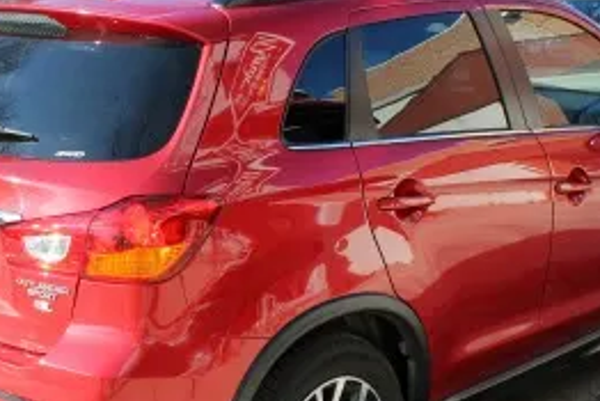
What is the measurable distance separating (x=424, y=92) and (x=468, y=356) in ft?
2.88

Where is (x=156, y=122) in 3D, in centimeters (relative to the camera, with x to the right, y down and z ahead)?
(-38, -21, 327)

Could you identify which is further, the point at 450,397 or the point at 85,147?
the point at 450,397

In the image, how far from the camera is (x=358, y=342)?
3.62 meters

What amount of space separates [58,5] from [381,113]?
3.36ft

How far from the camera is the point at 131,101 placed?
3332 mm

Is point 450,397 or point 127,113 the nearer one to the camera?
point 127,113

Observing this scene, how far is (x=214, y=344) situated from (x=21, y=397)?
53cm

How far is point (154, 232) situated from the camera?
3.11 metres

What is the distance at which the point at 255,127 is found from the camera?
338 centimetres

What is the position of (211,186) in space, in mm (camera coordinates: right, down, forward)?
(-230, -36, 3218)

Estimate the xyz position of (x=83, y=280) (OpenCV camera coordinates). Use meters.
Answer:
(-0.55, 0.21, 3.15)

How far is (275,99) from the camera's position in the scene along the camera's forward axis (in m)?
3.46

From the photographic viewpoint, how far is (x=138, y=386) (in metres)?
3.10

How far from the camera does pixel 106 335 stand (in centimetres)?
312

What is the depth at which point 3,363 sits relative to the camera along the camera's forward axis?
3.27 metres

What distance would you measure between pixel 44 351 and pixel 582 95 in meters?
2.50

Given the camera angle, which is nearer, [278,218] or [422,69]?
[278,218]

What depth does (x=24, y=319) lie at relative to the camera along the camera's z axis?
327cm

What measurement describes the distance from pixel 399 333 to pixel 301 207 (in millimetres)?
660

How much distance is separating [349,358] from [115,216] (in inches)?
34.0
